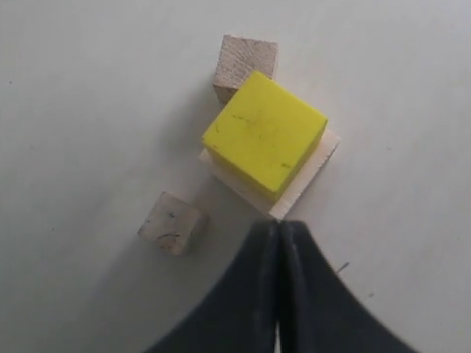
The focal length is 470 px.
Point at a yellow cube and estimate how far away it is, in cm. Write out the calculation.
Pixel: (263, 136)
Opposite edges: (236, 173), (293, 94)
Apparent size = √((293 - 236)² + (173 - 94)²) = 97 px
Physical size ≈ 6.3 cm
Distance from the camera = focal length · physical size / apparent size = 470 · 6.3 / 97 = 30.5 cm
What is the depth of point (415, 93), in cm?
45.6
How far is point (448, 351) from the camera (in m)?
0.399
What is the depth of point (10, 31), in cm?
47.1
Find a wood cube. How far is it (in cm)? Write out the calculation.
Pixel: (174, 221)
Opposite edges: (159, 246), (186, 203)
Apparent size = √((186 - 159)² + (246 - 203)²) = 51 px
Physical size ≈ 3.9 cm
Distance from the camera = focal length · physical size / apparent size = 470 · 3.9 / 51 = 35.9 cm
